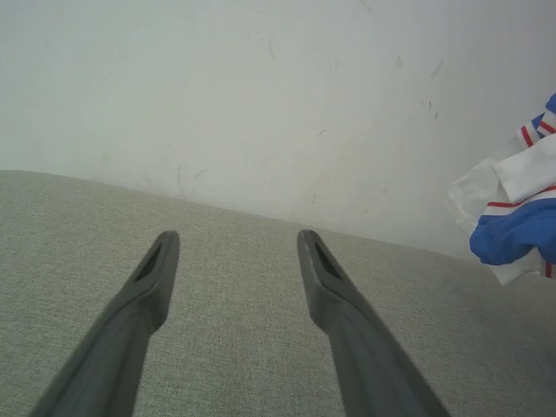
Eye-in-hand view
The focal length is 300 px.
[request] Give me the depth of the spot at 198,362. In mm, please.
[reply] 213 mm
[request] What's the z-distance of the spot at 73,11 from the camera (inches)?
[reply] 16.6 in
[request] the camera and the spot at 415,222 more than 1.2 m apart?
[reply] no
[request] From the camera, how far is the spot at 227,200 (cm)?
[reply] 59.3 cm
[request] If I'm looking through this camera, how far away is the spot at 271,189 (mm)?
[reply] 585 mm
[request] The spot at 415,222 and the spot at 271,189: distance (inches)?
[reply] 11.6 in
